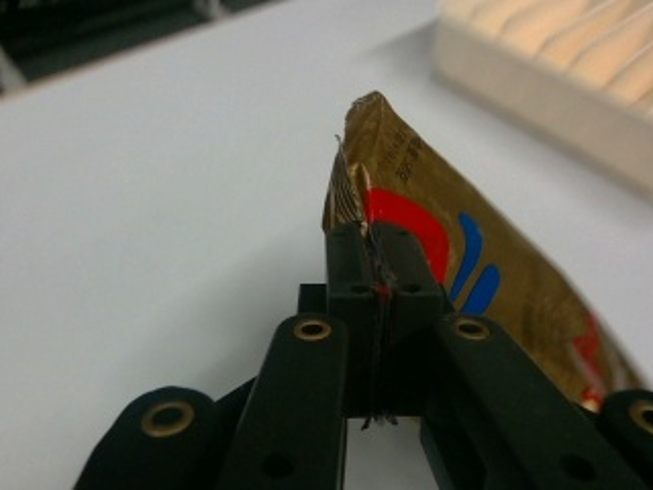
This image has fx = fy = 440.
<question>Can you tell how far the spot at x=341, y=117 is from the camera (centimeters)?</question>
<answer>Depth: 31.6 cm.</answer>
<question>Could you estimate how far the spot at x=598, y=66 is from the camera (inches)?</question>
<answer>10.6 in, roughly.</answer>
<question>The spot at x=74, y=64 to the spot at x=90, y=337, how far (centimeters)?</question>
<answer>Close to 164.0 cm.</answer>
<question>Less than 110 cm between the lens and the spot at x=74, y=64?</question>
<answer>no</answer>
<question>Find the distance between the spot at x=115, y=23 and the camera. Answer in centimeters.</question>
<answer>It's 168.9 cm away.</answer>
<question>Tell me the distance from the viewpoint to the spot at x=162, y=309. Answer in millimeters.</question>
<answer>It's roughly 215 mm from the lens.</answer>
